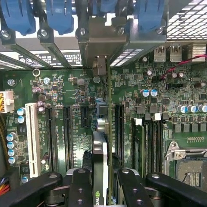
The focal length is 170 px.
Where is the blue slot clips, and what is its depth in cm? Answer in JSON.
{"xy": [60, 15], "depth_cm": 7.6}
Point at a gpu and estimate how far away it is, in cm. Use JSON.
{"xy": [99, 155], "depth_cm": 13.0}
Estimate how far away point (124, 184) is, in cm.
9.1
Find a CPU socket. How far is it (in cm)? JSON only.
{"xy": [195, 166], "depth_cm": 21.1}
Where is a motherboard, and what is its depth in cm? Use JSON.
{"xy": [66, 90], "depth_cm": 20.0}
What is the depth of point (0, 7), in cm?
8.2
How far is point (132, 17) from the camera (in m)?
0.088
